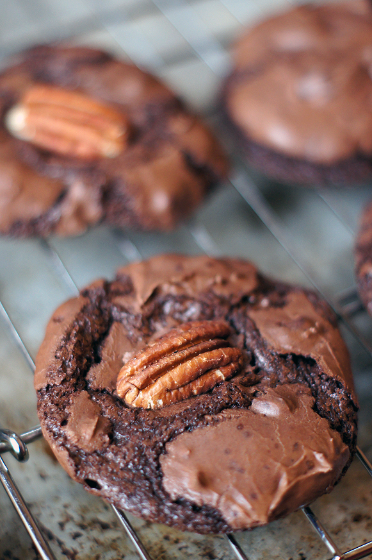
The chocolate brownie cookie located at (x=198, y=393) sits 19.4 cm from the camera.
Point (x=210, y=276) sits 21.6 cm from the camera.
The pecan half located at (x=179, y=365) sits 19.2 cm from the camera.
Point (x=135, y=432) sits 18.7 cm from the camera.
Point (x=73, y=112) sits 24.7 cm from the camera.
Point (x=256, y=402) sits 19.1 cm from the camera.
